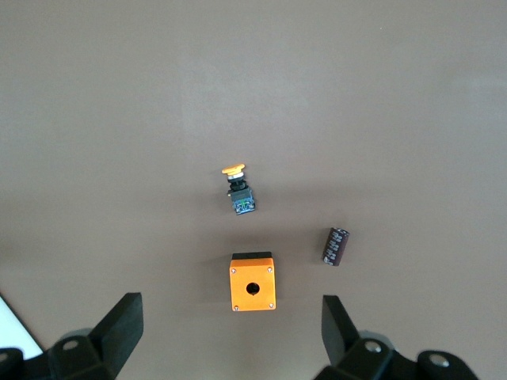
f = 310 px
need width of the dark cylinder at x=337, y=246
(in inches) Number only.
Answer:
1.3
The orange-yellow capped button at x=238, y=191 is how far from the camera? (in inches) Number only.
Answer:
19.9
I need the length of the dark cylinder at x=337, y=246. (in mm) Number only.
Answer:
65
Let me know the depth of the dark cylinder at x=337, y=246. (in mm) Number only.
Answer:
522
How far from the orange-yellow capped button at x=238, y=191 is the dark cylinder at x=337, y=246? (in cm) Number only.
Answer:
19.2
